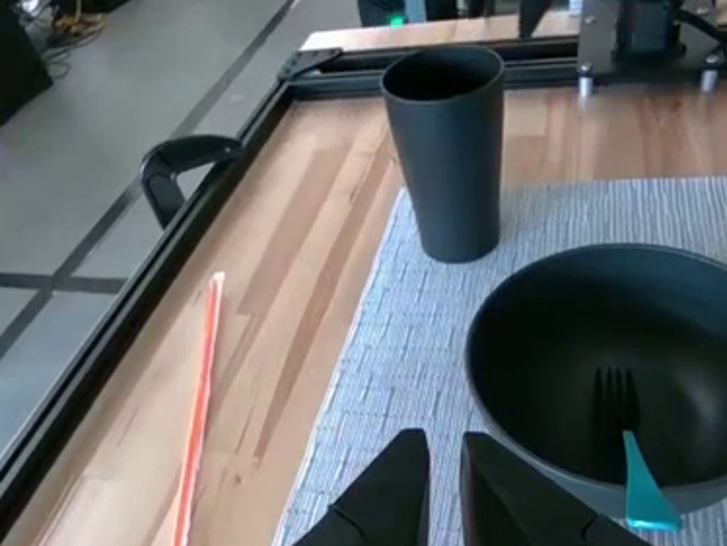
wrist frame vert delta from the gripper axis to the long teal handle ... Down 3.6in
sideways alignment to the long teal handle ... Right 3.7in
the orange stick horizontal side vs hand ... Left
